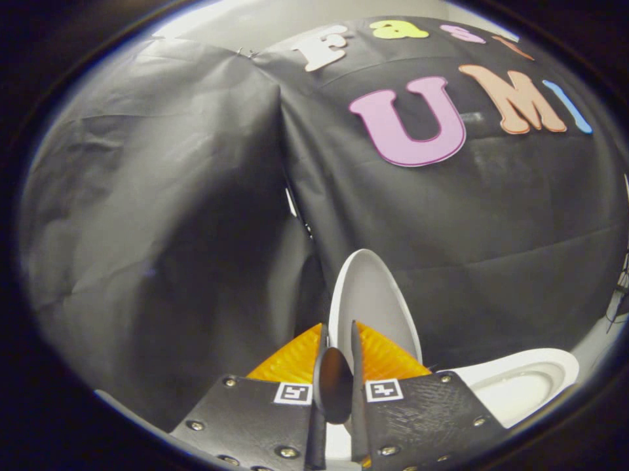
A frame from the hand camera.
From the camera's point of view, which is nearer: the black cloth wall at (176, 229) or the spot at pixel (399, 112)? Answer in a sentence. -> The nearer one is the black cloth wall at (176, 229).
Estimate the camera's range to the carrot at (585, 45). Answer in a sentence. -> There isn't a carrot in this view.
